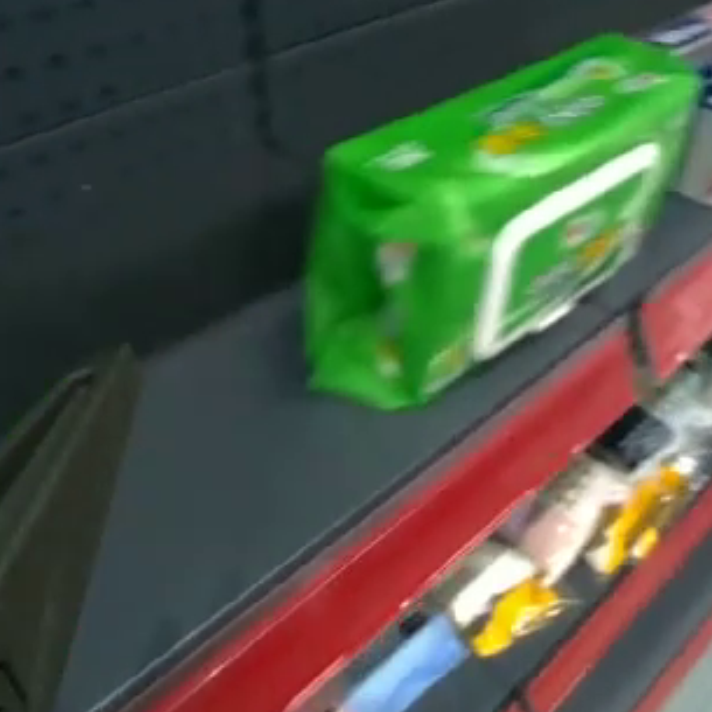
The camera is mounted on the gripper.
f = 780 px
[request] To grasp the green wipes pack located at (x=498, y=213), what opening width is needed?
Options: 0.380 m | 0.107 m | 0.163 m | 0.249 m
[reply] 0.107 m
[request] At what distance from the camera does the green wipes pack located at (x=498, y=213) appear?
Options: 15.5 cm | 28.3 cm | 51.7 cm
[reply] 28.3 cm
